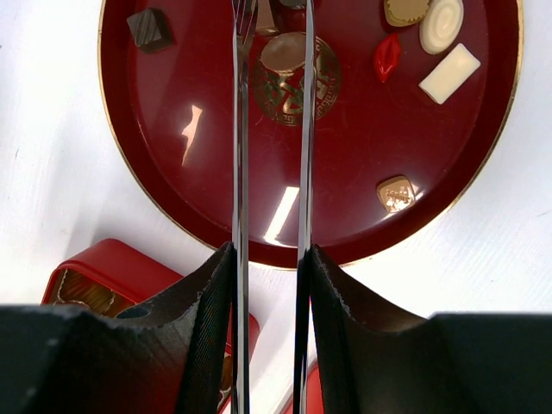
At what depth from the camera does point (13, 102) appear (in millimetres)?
301

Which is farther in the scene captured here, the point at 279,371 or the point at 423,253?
the point at 279,371

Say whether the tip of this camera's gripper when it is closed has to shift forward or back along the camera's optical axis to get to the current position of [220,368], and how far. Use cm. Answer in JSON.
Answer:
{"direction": "back", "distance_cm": 5.0}

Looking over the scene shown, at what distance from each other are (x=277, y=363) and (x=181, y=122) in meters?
0.248

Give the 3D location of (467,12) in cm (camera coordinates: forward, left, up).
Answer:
(23.2, -13.2, 13.5)

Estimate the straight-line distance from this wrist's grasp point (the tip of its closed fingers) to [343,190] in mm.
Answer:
143

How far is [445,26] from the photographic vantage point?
0.737ft

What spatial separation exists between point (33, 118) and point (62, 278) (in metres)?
0.147

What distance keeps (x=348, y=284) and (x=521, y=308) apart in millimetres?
275

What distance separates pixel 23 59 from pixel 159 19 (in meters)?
0.136

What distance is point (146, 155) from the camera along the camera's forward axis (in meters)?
0.287

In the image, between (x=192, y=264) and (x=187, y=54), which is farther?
(x=192, y=264)

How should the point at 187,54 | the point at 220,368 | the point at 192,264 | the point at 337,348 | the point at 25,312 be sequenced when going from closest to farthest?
the point at 25,312 → the point at 337,348 → the point at 220,368 → the point at 187,54 → the point at 192,264

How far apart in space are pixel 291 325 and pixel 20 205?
291 millimetres

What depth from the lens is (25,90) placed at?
29.6cm

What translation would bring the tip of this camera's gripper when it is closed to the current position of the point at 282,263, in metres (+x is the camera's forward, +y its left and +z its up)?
(0.133, -0.007, -0.029)

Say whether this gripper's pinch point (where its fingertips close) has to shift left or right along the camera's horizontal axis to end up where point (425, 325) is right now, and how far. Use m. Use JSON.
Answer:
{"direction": "right", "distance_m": 0.019}

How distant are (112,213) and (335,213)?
207mm

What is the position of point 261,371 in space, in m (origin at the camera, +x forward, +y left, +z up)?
(0.342, 0.016, -0.168)

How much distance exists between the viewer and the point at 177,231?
313 millimetres

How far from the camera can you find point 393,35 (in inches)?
9.30

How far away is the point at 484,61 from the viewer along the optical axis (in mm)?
239

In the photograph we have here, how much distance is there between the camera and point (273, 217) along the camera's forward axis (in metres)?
0.291

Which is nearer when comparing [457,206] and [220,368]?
[220,368]

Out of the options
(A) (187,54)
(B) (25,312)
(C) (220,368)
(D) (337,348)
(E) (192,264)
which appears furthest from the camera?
(E) (192,264)

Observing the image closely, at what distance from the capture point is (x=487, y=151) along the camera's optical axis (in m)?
0.233

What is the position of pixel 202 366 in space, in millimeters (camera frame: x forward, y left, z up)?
(75, 17, -36)
